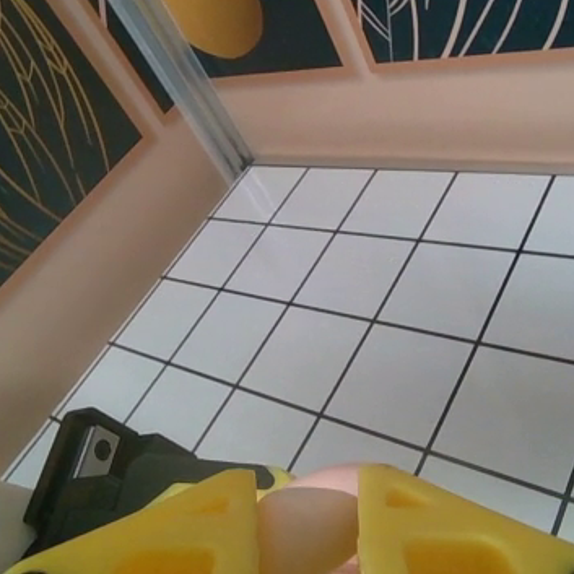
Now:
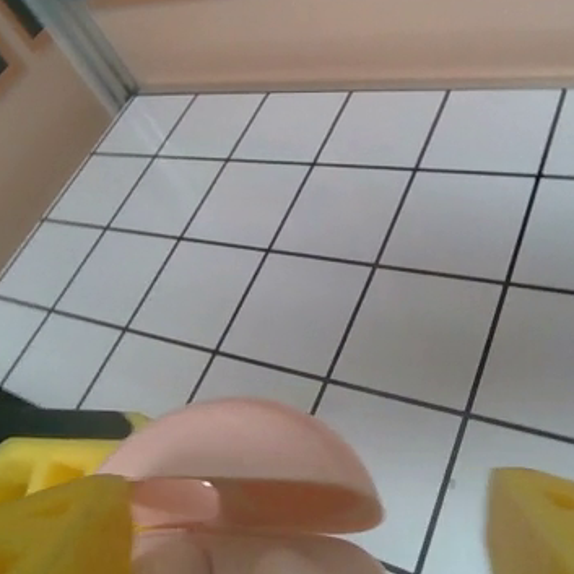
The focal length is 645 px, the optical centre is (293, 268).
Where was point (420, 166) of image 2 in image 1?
[524, 248]
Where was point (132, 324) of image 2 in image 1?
[242, 382]
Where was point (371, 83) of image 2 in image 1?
[478, 164]
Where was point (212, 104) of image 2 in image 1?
[322, 178]
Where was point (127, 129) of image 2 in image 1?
[242, 197]
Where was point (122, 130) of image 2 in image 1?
[238, 198]
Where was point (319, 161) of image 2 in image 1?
[424, 238]
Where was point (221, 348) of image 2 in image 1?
[326, 412]
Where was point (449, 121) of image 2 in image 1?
[554, 205]
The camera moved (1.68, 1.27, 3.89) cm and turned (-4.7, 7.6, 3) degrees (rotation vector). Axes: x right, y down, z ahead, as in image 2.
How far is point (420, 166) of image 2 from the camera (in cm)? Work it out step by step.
Match in image 1: (524, 248)
Lens distortion: small
Corrected for the turn = (524, 248) rotated by (4.7, -7.6, -3) degrees = (430, 187)
Disparity in y = 187 - 166 = 21 px
Pixels from centre = 187 - 268 = -81 px
Depth = (focal length × move down - pixels from centre × move ahead) / disparity = (645 × 1.27 - (-81) × 3.89) / 21 = (819.15 - (-315.09)) / 21 = 1134.24 / 21 = 54.0 cm
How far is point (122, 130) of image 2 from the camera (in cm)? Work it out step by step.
Match in image 1: (238, 198)
Lens distortion: small
Corrected for the turn = (238, 198) rotated by (4.7, -7.6, -3) degrees = (144, 147)
Disparity in x = 144 - 122 = 22 px
Pixels from centre = 144 - 293 = -149 px
Depth = (focal length × move right - pixels from centre × move ahead) / disparity = (645 × 1.68 - (-149) × 3.89) / 22 = (1083.6 - (-579.61)) / 22 = 1663.21 / 22 = 75.6 cm
